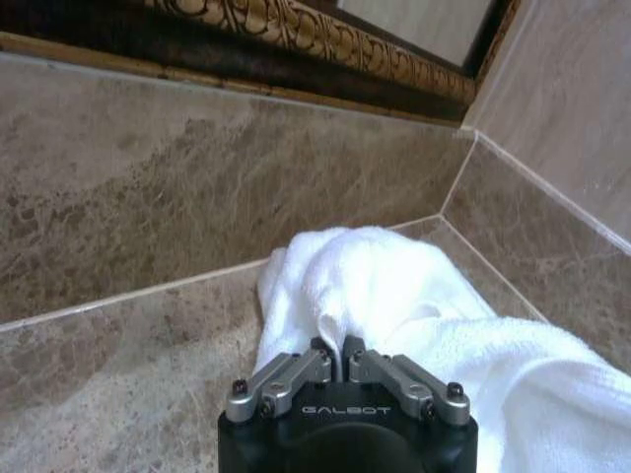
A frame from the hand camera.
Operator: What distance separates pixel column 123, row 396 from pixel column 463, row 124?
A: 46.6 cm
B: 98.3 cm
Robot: A
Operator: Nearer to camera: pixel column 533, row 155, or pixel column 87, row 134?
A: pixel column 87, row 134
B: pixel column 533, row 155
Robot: A
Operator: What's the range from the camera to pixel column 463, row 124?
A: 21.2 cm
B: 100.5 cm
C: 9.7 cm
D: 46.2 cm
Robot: D
